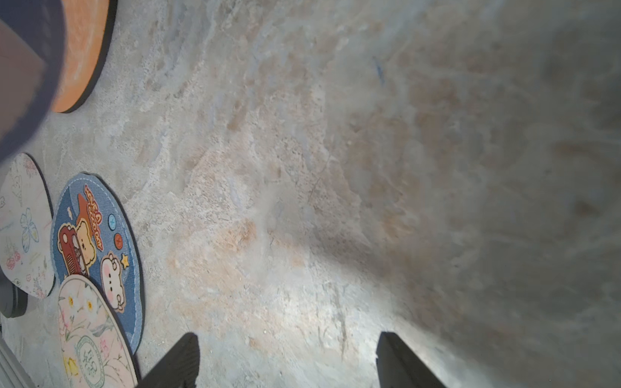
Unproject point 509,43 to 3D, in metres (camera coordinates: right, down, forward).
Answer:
(0.065, -0.047, 0.090)

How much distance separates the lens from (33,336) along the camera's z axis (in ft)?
1.148

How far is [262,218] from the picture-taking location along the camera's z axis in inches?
5.54

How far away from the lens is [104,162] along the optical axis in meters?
0.216

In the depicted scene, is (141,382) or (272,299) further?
(272,299)

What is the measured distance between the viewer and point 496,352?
0.098 metres

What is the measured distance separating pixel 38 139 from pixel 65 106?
0.353ft

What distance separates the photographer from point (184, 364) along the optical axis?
0.076 metres

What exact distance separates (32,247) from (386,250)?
46.2 centimetres

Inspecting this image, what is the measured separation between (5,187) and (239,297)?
0.455m

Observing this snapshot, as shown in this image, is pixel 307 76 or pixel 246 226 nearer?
pixel 307 76

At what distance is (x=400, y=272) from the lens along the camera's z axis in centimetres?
11.1

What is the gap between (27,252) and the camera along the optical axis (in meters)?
0.320

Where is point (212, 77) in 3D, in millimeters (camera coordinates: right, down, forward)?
(-60, -66, 149)

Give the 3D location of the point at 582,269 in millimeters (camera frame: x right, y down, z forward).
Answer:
(85, 22, 87)

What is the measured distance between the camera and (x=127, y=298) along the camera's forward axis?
0.685 ft

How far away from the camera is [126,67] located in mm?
189

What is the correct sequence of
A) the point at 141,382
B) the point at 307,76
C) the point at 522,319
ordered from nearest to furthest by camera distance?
the point at 141,382 → the point at 522,319 → the point at 307,76

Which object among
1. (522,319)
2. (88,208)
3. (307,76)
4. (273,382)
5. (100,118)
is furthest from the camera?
(88,208)

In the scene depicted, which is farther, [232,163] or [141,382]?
[232,163]

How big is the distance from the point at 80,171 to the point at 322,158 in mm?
268

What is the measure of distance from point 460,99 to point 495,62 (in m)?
0.014

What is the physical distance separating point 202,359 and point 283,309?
87mm
